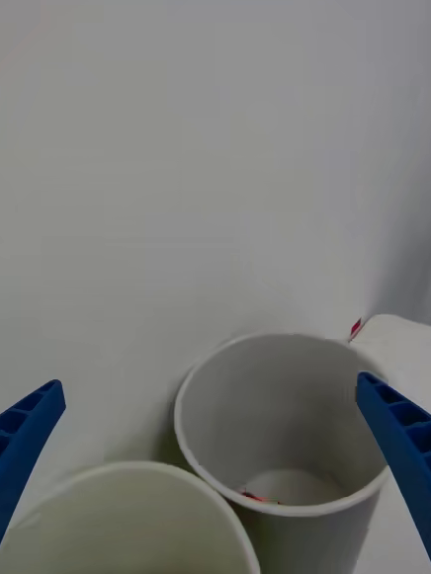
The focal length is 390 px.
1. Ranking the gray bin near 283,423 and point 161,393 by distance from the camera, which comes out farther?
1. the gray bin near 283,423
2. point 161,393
1.
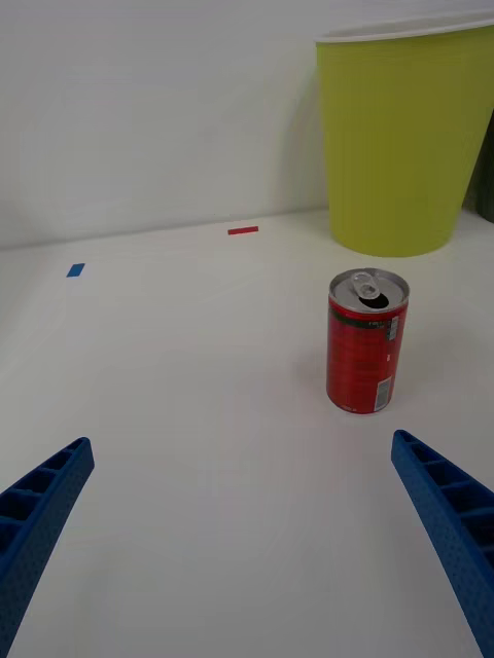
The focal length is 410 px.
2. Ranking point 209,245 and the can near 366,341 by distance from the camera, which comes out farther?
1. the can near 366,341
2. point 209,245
2.
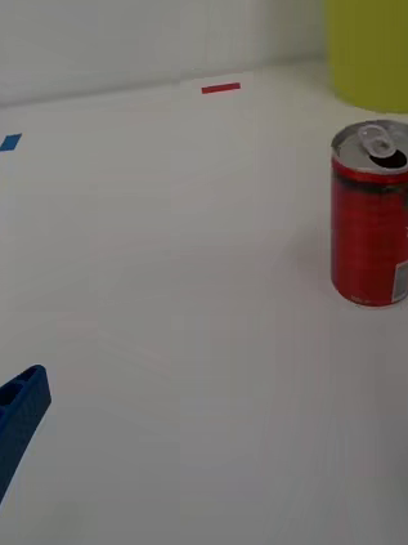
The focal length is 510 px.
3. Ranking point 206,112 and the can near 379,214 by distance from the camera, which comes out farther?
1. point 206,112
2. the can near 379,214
1.
